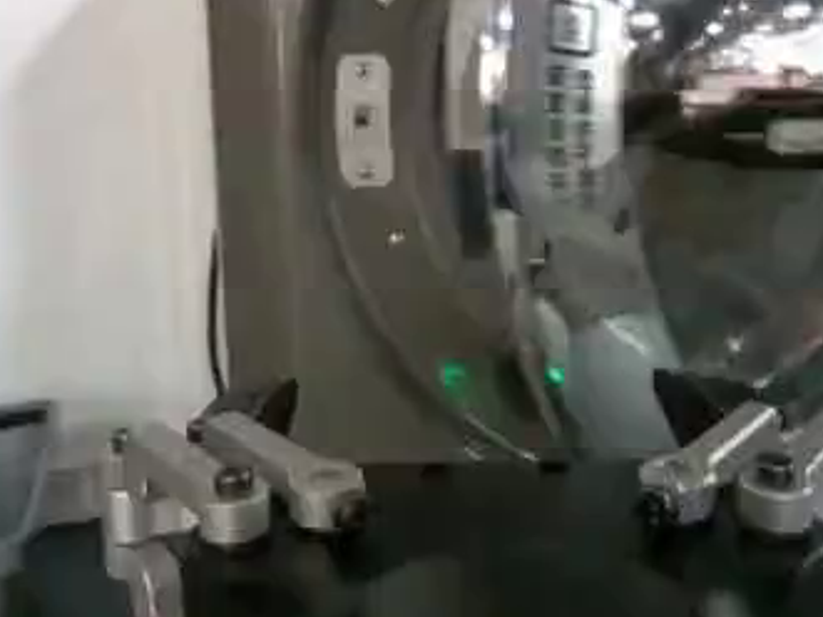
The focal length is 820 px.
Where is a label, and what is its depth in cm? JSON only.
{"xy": [364, 150], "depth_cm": 52.5}
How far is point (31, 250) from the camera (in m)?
1.139
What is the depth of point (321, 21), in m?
0.507
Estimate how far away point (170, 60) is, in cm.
119.8
